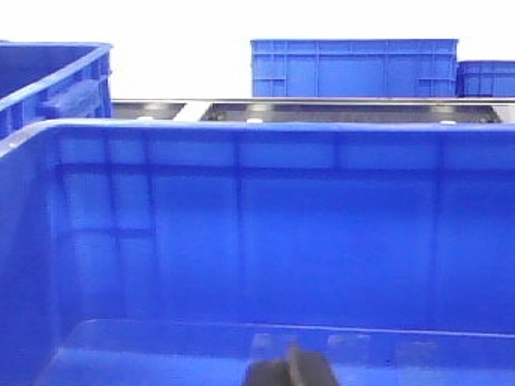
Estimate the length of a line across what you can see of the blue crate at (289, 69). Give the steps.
True span ≈ 42.0 cm
Edges: (252, 68), (455, 68)
Span in pixels = 455 - 252 = 203 px
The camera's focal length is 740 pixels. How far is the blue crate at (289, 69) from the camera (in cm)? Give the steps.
Distance = focal length * true span / span in pixels = 740 * 42.0 / 203 = 153.1 cm
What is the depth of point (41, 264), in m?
0.51
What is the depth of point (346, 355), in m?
0.52
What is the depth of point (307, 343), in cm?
53.5
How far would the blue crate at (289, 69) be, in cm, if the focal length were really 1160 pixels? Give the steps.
Distance = focal length * true span / span in pixels = 1160 * 42.0 / 203 = 240.0 cm
